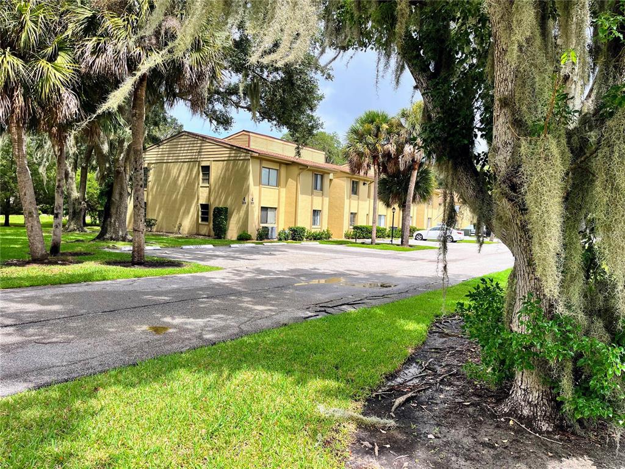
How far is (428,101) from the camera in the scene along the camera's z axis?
3.67 metres

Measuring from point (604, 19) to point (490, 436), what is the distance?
284cm

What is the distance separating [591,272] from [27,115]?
37.4 ft

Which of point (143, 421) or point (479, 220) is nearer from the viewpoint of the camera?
point (143, 421)

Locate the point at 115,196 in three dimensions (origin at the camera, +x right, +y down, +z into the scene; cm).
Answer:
(-916, -177, 1752)

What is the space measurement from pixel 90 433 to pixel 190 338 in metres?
2.34

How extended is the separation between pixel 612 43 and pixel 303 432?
11.4ft

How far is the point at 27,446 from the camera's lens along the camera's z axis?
240 cm

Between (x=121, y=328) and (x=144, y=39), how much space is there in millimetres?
7835

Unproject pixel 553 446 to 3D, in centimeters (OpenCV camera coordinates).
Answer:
(168, 147, 263)

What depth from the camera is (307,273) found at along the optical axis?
11320 mm

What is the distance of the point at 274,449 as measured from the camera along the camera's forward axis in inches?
96.8

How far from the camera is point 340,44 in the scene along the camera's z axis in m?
5.52

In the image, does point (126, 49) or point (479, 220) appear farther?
point (126, 49)

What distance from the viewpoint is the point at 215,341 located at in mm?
4785

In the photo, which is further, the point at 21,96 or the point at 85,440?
the point at 21,96

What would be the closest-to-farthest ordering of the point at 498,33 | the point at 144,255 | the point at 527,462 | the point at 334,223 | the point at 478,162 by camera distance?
the point at 527,462 → the point at 498,33 → the point at 478,162 → the point at 144,255 → the point at 334,223

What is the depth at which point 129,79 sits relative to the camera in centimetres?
889

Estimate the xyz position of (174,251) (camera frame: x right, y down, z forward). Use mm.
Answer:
(-5680, 718, 15586)

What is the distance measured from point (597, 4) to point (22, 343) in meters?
6.63

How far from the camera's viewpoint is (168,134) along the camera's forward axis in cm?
3766

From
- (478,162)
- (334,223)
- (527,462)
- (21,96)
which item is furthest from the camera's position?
(334,223)

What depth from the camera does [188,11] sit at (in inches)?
157
